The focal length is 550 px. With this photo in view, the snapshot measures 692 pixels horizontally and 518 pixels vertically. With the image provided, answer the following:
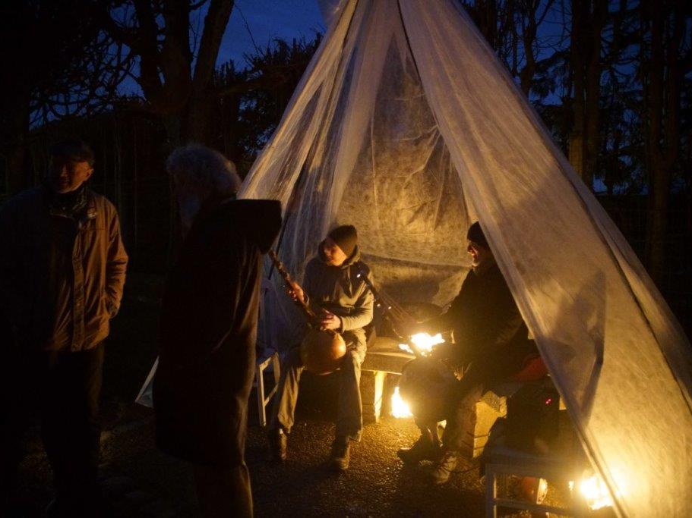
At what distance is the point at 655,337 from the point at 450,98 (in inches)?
61.6

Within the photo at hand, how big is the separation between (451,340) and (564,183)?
179 centimetres

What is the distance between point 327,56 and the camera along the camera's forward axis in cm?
397

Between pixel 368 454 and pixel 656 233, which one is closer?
pixel 368 454

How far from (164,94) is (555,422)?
4.91m

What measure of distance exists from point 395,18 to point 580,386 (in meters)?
2.96

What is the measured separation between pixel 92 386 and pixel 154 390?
3.24ft

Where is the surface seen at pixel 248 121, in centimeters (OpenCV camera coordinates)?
(-214, -300, 1193)

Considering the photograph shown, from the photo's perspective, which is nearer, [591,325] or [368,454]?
[591,325]

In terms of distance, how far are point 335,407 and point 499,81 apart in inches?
111

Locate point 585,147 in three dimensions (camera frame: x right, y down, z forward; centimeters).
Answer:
(279, -130, 634)

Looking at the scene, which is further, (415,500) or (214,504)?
(415,500)

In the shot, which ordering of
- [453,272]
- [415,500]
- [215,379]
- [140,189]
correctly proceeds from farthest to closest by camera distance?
[140,189] > [453,272] > [415,500] > [215,379]

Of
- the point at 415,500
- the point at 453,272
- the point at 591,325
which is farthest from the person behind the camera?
the point at 453,272

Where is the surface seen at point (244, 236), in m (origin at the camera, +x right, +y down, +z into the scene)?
(-0.37, -0.08, 2.00)

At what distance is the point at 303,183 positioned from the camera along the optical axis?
4.75 meters

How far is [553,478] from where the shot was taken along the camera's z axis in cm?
257

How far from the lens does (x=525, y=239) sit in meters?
2.58

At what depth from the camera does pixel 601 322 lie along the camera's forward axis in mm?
2491

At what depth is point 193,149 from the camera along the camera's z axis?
7.21ft

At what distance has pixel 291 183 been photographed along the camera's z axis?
4.54m

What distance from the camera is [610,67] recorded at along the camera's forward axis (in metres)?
7.26

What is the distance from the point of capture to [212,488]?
2.16 m
